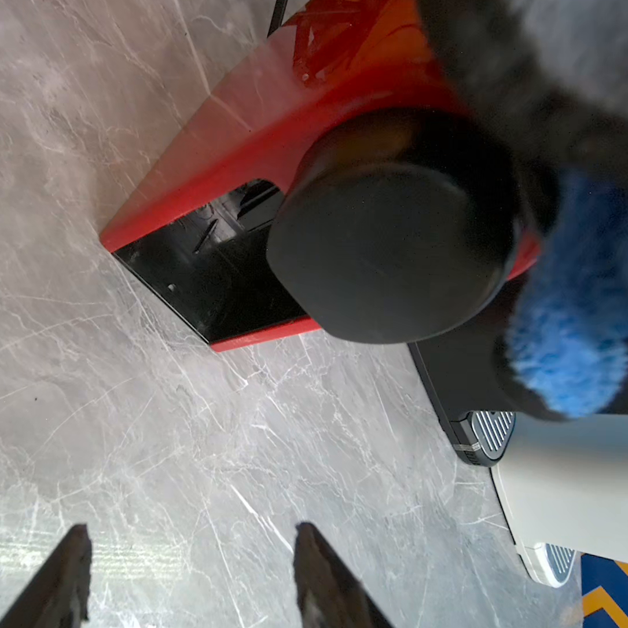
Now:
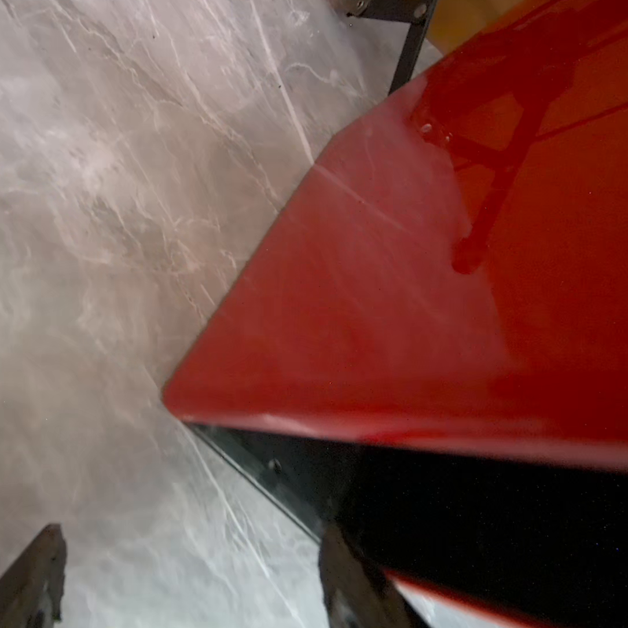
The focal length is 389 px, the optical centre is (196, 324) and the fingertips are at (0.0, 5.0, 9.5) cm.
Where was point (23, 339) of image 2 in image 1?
[11, 194]
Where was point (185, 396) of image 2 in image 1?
[115, 231]
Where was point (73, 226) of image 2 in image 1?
[38, 126]
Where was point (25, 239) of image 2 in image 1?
[8, 132]
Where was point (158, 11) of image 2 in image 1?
out of view
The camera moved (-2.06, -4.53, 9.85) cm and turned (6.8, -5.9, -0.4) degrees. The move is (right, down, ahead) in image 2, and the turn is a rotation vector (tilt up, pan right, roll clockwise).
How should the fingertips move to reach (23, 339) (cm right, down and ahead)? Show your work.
Same point in image 1: (11, 194)
Lens distortion: small, but non-square pixels can throw off triangulation
Depth ≈ 12.8 cm
Right of the camera = (x − centre x) × depth ÷ focal length = (23 − 196) × 12.8 ÷ 389 = -5.7 cm
Down from the camera = (y − centre y) × depth ÷ focal length = (339 − 324) × 12.8 ÷ 389 = 0.5 cm
Offset = (right, down, depth) − fingertips = (-5.7, 0.5, 12.8) − (0.0, 5.0, 9.5) = (-5.7, -4.5, 3.3) cm
If I closed now, would that point be between the fingertips? no
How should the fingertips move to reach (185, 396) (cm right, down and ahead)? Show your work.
Same point in image 1: (115, 231)
Lens distortion: small, but non-square pixels can throw off triangulation
Depth ≈ 13.2 cm
Right of the camera = (x − centre x) × depth ÷ focal length = (185 − 196) × 13.2 ÷ 389 = -0.4 cm
Down from the camera = (y − centre y) × depth ÷ focal length = (396 − 324) × 13.2 ÷ 389 = 2.4 cm
Offset = (right, down, depth) − fingertips = (-0.4, 2.4, 13.2) − (0.0, 5.0, 9.5) = (-0.4, -2.6, 3.7) cm
If I closed now, would that point be between the fingertips? no
